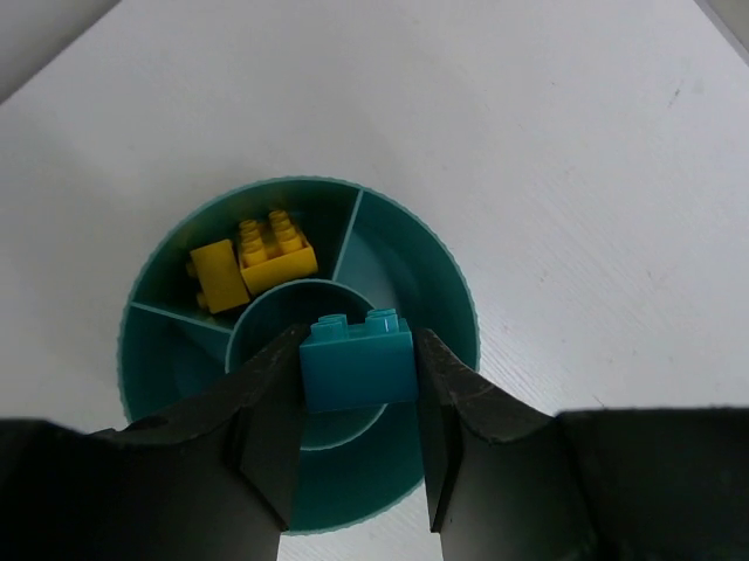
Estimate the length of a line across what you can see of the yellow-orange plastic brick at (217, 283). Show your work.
Actual size ~ 3.3 cm
Edges: (205, 245), (226, 309)
Size in the image = sqrt((226 - 205)**2 + (309 - 245)**2) = 67 px
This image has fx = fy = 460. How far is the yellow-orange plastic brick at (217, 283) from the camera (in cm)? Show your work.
Distance = focal length * actual size / size in the image = 460 * 3.3 / 67 = 22.7 cm
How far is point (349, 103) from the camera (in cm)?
28.7
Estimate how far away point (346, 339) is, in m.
0.126
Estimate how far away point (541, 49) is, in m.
0.313
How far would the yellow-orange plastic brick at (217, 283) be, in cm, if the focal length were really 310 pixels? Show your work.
Distance = focal length * actual size / size in the image = 310 * 3.3 / 67 = 15.3 cm
